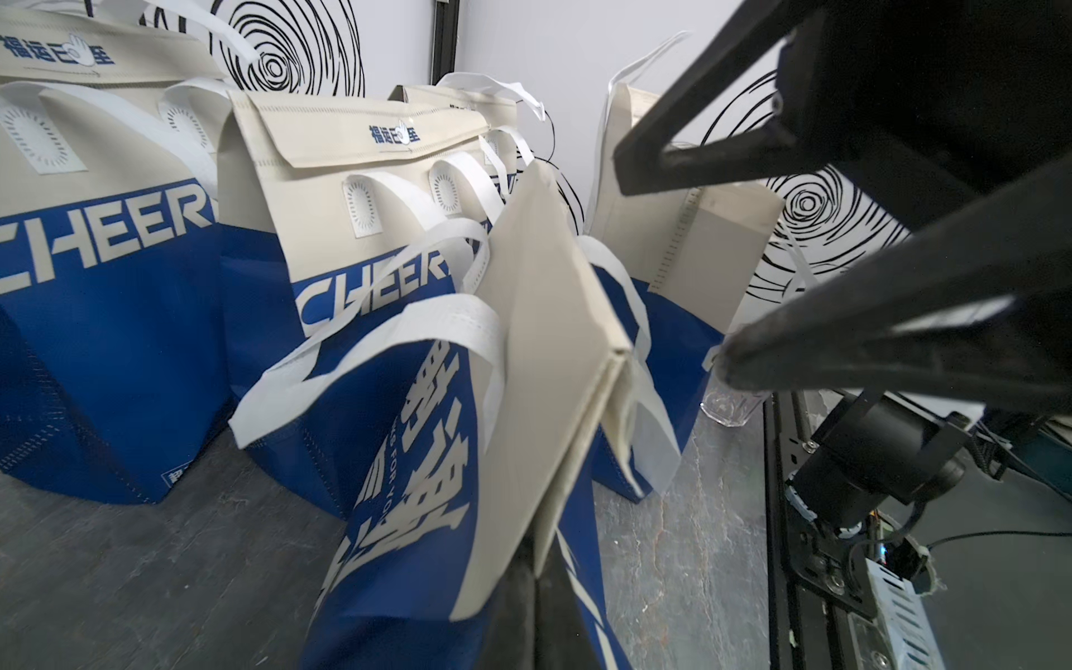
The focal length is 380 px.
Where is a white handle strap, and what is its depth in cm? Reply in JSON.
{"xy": [478, 82], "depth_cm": 43.5}
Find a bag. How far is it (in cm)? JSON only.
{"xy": [113, 373], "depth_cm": 22.5}
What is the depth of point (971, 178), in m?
0.093
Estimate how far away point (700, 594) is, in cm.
30.8
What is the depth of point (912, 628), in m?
0.320
